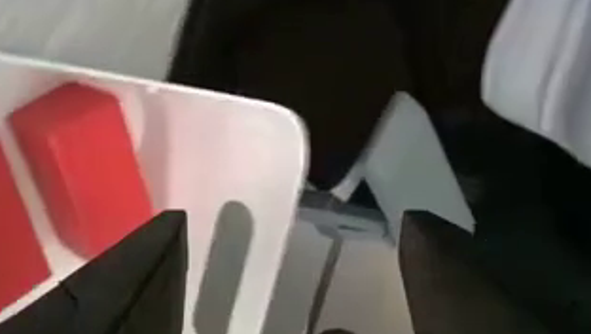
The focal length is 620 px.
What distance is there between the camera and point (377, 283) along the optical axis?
1479 millimetres

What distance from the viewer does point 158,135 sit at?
9.29 inches

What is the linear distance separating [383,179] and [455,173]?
0.428 ft

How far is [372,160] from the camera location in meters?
0.615

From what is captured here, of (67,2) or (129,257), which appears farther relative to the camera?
(67,2)

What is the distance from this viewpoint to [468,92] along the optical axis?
0.640 m

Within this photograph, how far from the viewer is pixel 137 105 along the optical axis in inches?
9.36

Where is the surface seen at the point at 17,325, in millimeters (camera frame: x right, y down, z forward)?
(-30, 17, 63)

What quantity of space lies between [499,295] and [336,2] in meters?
0.559

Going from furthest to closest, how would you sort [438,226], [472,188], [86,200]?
[472,188] → [86,200] → [438,226]

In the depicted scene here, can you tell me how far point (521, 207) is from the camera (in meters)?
0.728

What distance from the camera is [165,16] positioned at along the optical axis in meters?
0.241

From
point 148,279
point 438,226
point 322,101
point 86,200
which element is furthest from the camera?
point 322,101

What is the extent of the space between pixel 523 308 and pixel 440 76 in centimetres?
58.8

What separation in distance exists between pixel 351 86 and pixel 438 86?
9.8 centimetres

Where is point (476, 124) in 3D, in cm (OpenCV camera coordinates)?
(18.6, -4.6, 66.4)

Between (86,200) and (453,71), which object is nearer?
(86,200)

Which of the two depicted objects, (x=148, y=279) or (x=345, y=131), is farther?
(x=345, y=131)

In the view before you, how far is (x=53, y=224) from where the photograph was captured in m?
0.214

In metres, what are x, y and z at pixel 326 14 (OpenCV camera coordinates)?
(0.029, -0.150, 0.603)

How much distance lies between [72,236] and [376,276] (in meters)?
1.312

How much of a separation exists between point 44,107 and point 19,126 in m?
0.011

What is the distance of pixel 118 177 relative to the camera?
0.667ft
